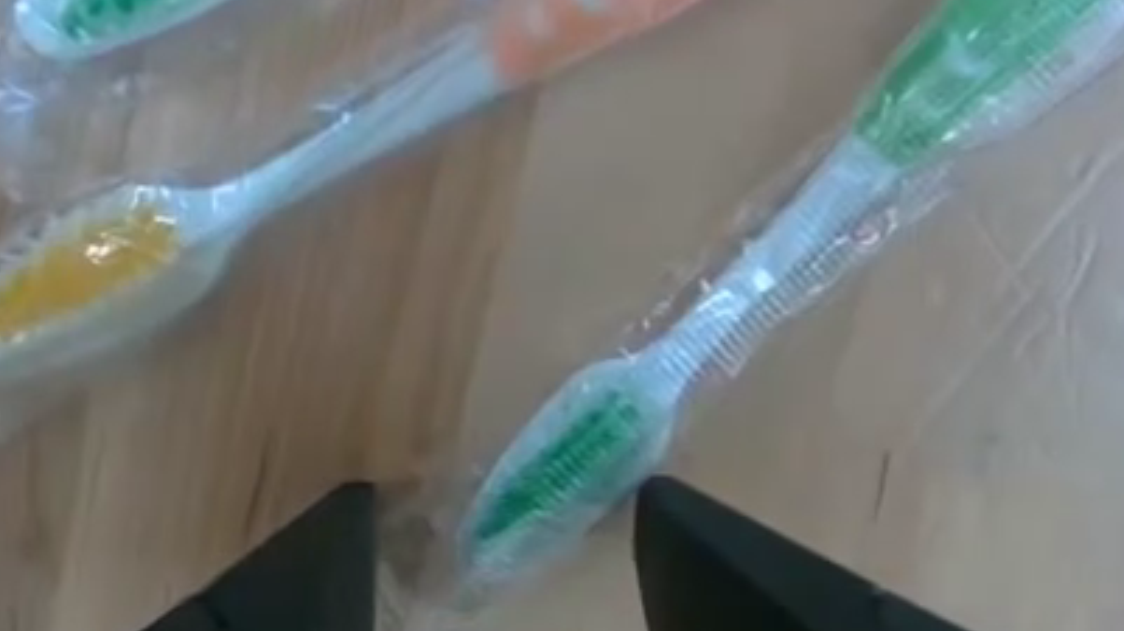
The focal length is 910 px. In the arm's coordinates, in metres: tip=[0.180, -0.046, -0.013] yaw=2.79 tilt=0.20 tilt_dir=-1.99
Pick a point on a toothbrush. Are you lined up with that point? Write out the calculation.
Toothbrush: pixel (85, 279)
Where the gripper would land: (512, 505)
Error right in the picture ≈ -0.050 m
Error up in the picture ≈ 0.029 m
Picture right, in the arm's axes = (cos(yaw), sin(yaw)) = (cos(2.79), sin(2.79)) = (-0.939, 0.344)
Picture up, in the arm's axes = (-sin(yaw), cos(yaw)) = (-0.344, -0.939)
Move = error right × picture right + error up × picture up = -0.050 × (-0.939, 0.344) + 0.029 × (-0.344, -0.939) = (0.037, -0.044) m
New position = tip + move = (0.180, -0.046) + (0.037, -0.044) = (0.217, -0.090) m
Length of the move = √(0.037² + (-0.044)²) = 0.057 m
Lined up (within 0.02 m)? 0.057 ≥ 0.02, so no
